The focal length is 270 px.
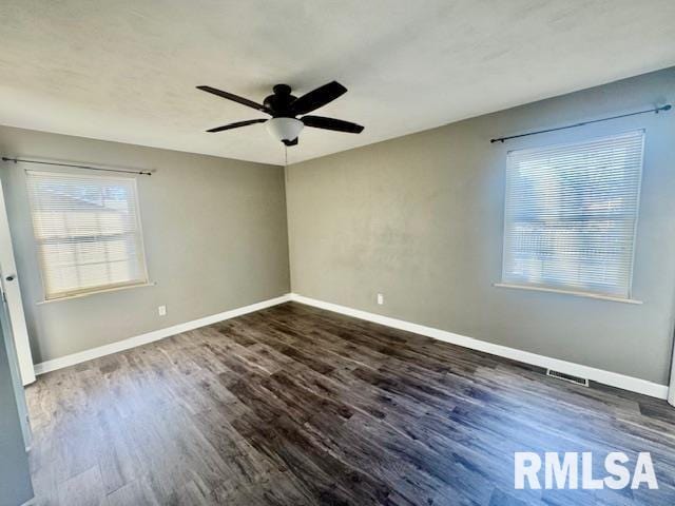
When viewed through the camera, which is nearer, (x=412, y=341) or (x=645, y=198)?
(x=645, y=198)

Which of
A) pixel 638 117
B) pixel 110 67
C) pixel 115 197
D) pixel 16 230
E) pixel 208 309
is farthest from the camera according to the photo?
pixel 208 309

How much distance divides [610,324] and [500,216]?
4.15 feet

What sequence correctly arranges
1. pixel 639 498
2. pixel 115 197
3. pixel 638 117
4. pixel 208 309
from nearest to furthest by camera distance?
pixel 639 498 < pixel 638 117 < pixel 115 197 < pixel 208 309

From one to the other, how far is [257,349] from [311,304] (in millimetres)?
1697

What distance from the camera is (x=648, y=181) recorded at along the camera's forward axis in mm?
2055

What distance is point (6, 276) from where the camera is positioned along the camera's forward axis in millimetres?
2490

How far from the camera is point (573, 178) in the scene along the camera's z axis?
2344mm

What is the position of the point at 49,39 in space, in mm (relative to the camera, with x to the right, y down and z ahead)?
(-1550, -1147, 1438)

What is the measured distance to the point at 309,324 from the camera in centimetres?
392

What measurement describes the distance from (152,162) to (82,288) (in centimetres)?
168

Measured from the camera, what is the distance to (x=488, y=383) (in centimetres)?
239

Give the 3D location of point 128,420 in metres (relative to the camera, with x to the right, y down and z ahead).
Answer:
(-1.61, 1.29, 2.06)

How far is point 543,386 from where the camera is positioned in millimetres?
2314

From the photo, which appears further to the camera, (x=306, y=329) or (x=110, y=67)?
(x=306, y=329)

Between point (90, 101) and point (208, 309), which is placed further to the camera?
point (208, 309)

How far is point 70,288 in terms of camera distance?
2949mm

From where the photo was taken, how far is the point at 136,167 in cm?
329

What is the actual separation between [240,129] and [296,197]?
1.99 meters

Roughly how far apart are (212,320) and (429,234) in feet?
11.0

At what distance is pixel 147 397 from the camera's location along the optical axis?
2.32 m

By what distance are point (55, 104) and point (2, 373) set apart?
2.08 meters

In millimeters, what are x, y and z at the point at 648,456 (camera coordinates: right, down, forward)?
(1875, 1232, 1615)
